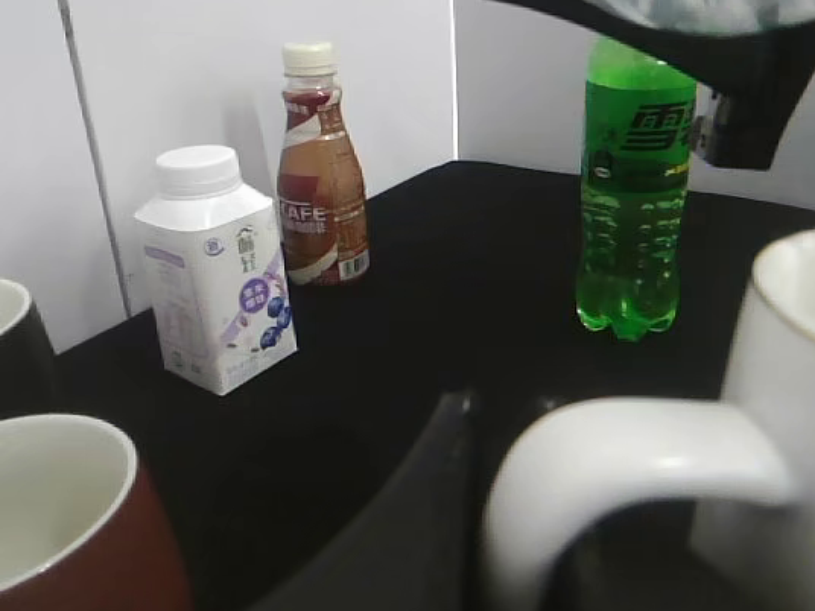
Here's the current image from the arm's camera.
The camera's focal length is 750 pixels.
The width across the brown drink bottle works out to 5.2 centimeters.
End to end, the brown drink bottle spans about 16.3 centimeters.
